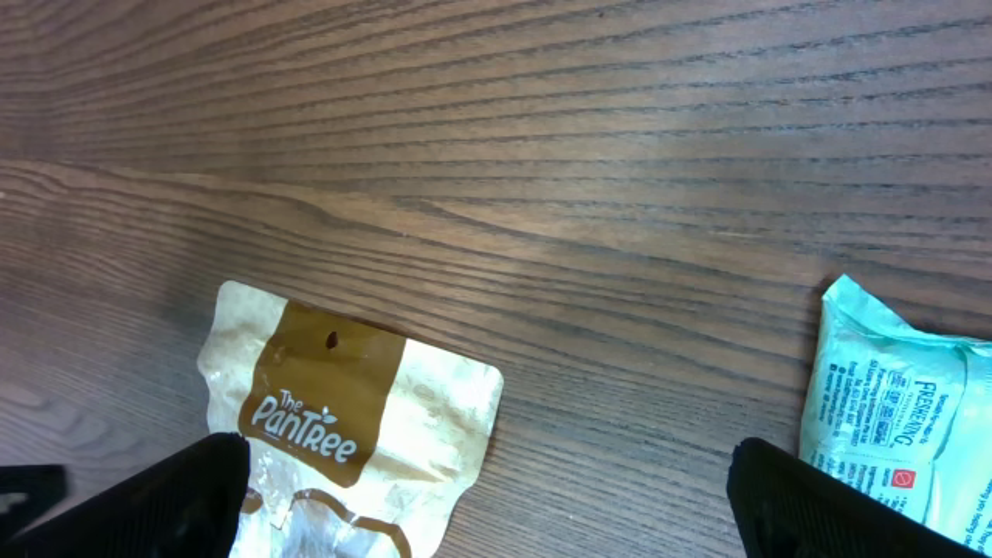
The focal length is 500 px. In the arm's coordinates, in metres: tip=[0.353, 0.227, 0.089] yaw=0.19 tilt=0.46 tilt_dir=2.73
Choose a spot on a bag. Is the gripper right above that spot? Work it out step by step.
Bag: pixel (360, 408)
Spot straight below the gripper: (592, 330)
Error right in the picture ≈ -0.094 m
Error up in the picture ≈ -0.043 m
Picture right, in the arm's axes = (cos(yaw), sin(yaw)) = (cos(0.19), sin(0.19)) = (0.982, 0.189)
Picture up, in the arm's axes = (-sin(yaw), cos(yaw)) = (-0.189, 0.982)
Move = error right × picture right + error up × picture up = -0.094 × (0.982, 0.189) + (-0.043) × (-0.189, 0.982) = (-0.084, -0.060) m
Target = tip + move = (0.353, 0.227) + (-0.084, -0.060) = (0.269, 0.167) m
Length of the move = √((-0.084)² + (-0.060)²) = 0.103 m
Lined up (within 0.02 m)? 0.103 ≥ 0.02, so no
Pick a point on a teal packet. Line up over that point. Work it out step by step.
Teal packet: pixel (896, 413)
Spot straight below the gripper: (592, 330)
Error right in the picture ≈ 0.084 m
Error up in the picture ≈ -0.006 m
Picture right, in the arm's axes = (cos(yaw), sin(yaw)) = (cos(0.19), sin(0.19)) = (0.982, 0.189)
Picture up, in the arm's axes = (-sin(yaw), cos(yaw)) = (-0.189, 0.982)
Move = error right × picture right + error up × picture up = 0.084 × (0.982, 0.189) + (-0.006) × (-0.189, 0.982) = (0.084, 0.010) m
Target = tip + move = (0.353, 0.227) + (0.084, 0.010) = (0.437, 0.237) m
Length of the move = √(0.084² + 0.010²) = 0.085 m
Lined up before moving (within 0.02 m)? 0.085 ≥ 0.02, so no
